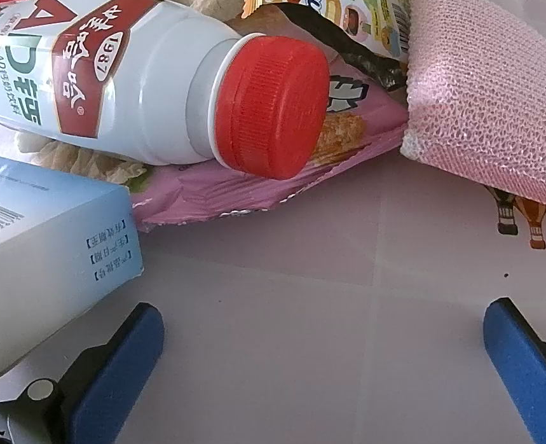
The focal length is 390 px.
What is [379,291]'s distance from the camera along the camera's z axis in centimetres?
11.3

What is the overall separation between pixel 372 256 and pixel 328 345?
0.03 metres

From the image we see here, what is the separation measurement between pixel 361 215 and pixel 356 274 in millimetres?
22

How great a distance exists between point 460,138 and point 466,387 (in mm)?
71

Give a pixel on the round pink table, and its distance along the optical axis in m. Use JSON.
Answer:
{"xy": [326, 299], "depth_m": 0.113}

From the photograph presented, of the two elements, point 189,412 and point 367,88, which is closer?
point 189,412

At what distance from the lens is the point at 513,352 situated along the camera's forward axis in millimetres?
80

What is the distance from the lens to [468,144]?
0.327 ft

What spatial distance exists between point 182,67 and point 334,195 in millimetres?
68

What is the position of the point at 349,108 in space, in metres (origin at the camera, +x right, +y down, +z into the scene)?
(0.025, -0.037, 0.122)

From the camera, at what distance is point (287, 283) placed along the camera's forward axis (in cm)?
11.8

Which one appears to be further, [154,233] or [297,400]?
[154,233]

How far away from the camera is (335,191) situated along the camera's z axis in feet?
0.44

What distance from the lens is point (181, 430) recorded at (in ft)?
0.32

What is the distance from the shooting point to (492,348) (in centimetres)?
9.3

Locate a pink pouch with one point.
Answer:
(499,97)

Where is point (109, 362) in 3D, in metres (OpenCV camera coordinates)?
(-0.039, 0.033, 0.081)

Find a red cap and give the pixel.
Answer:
(273,109)

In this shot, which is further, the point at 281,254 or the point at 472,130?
the point at 281,254

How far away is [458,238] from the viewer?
0.387ft
